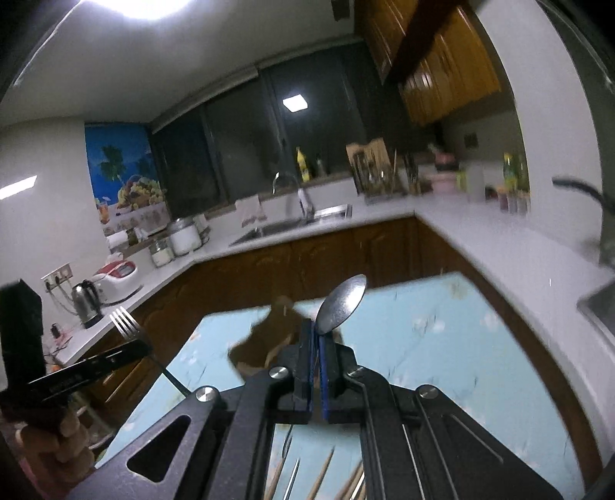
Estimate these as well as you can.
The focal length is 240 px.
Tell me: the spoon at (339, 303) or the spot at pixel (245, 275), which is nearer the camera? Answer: spoon at (339, 303)
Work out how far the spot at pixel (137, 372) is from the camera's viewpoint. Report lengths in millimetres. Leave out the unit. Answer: 851
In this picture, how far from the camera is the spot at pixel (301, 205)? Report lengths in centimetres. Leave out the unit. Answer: 166.5
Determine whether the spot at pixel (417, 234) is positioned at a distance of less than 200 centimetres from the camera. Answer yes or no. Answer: yes
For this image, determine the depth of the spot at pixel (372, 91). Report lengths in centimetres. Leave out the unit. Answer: 150.1
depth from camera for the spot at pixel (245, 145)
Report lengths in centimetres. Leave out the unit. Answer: 185.2
